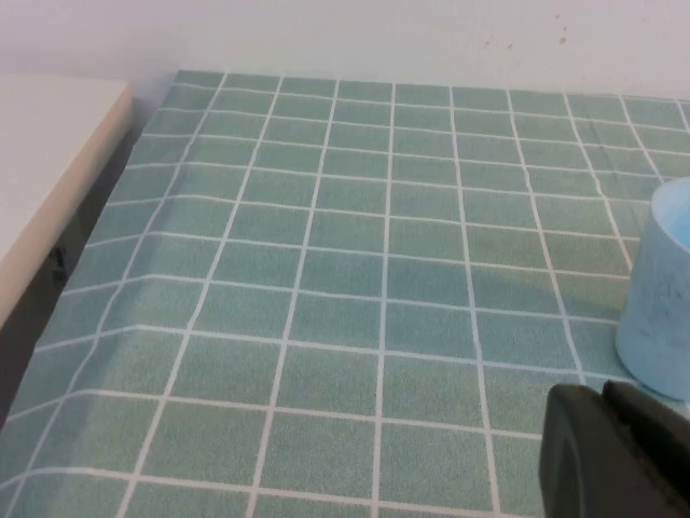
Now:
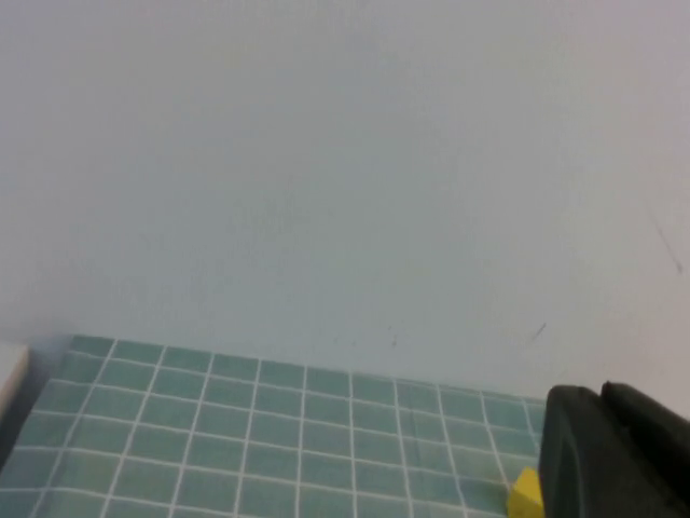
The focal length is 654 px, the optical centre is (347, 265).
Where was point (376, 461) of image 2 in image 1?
[554, 166]
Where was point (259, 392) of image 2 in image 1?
[397, 111]
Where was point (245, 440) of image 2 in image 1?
[388, 153]
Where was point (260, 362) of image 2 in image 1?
[394, 85]
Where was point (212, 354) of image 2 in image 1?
[337, 81]
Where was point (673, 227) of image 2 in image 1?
out of view
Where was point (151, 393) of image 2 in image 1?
[272, 116]
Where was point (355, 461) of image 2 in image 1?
[527, 167]
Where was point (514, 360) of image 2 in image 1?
out of view
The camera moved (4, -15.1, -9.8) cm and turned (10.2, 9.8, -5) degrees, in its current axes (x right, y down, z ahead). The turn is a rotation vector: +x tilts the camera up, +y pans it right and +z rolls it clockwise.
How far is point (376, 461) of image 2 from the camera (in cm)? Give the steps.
Same point in image 1: (554, 166)
Lens distortion: small
With the camera's turn undone = (554, 166) rotated by (-10.2, -9.8, 5) degrees = (437, 298)
Shift in y = 298 − 461 = -163 px
Pixels from centre = 298 − 265 = 33 px
Depth = (focal length × move down − pixels from centre × move ahead) / shift = (654 × (-15.1) − 33 × (-9.8)) / (-163) = (-9875.4 − (-323.4)) / (-163) = -9552 / (-163) = 58.6 cm
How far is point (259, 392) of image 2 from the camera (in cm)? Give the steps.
Same point in image 1: (397, 111)
Lens distortion: small
With the camera's turn undone = (397, 111) rotated by (-10.2, -9.8, 5) degrees = (293, 230)
Shift in y = 230 − 392 = -162 px
Pixels from centre = 230 − 265 = -35 px
Depth = (focal length × move down − pixels from centre × move ahead) / shift = (654 × (-15.1) − (-35) × (-9.8)) / (-162) = (-9875.4 − 343) / (-162) = -10218.4 / (-162) = 63.1 cm
